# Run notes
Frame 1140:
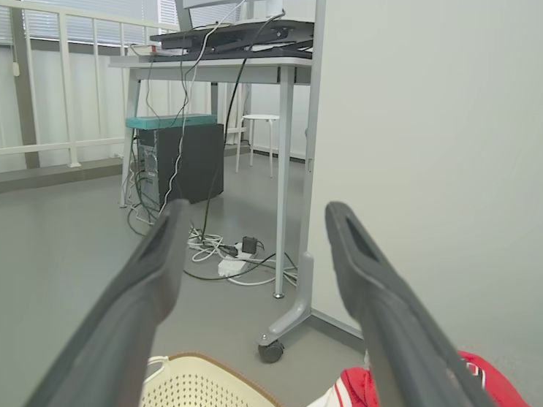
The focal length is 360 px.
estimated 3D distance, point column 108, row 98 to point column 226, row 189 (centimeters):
115
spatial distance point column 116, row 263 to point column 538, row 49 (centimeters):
146
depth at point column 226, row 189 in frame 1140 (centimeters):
239
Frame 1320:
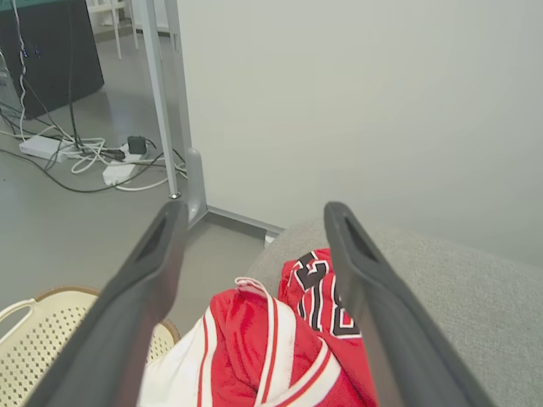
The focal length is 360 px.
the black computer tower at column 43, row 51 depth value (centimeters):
156
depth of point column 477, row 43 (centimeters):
52
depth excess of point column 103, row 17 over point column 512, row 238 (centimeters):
189
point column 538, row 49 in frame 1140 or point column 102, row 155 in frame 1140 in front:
point column 538, row 49 in frame 1140
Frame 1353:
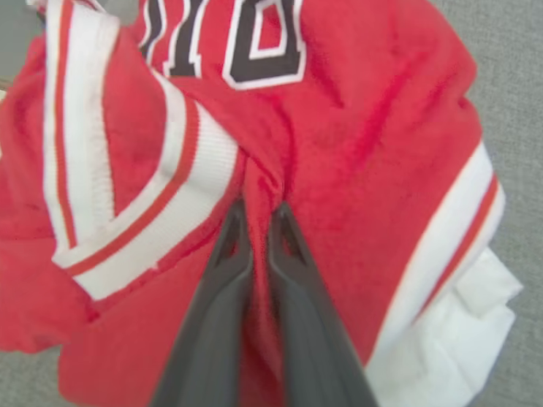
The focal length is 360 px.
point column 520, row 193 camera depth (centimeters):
13
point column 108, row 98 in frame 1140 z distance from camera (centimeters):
258
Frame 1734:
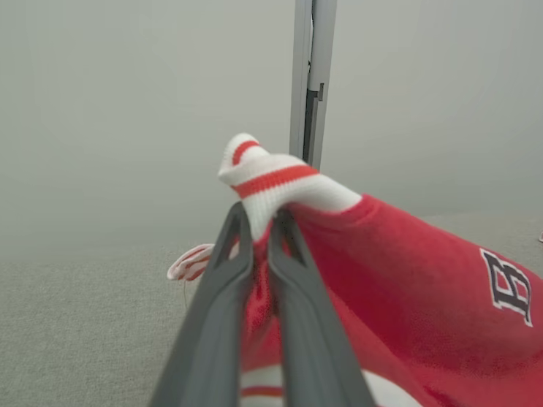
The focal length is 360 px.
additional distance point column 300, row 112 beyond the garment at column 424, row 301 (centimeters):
55
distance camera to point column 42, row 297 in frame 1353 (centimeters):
12
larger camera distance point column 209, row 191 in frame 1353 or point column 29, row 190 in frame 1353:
point column 29, row 190 in frame 1353
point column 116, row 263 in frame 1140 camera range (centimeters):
143
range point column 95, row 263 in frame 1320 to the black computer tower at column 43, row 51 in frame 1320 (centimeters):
121
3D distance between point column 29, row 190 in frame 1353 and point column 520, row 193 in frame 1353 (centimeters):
18
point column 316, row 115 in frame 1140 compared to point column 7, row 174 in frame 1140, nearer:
point column 316, row 115 in frame 1140
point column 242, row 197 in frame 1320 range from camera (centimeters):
94
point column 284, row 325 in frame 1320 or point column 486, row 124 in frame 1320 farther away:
point column 486, row 124 in frame 1320
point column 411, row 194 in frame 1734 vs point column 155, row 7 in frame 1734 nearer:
point column 155, row 7 in frame 1734
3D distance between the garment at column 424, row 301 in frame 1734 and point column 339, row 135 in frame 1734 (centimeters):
62
